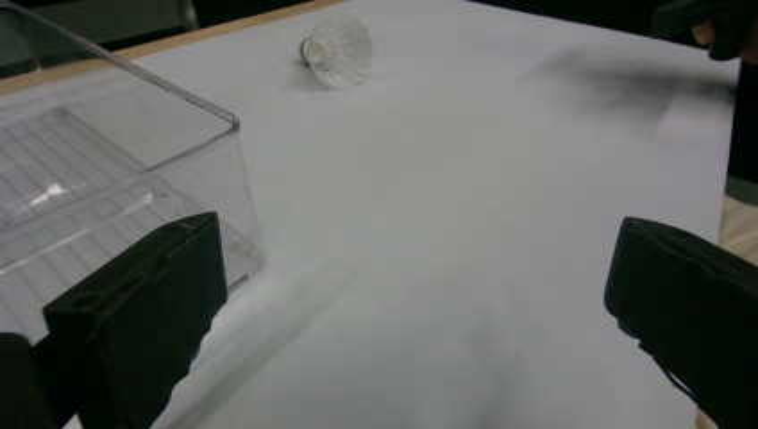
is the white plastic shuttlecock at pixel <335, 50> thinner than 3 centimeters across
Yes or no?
No.

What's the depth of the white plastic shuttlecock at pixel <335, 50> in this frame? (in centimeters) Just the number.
36.7

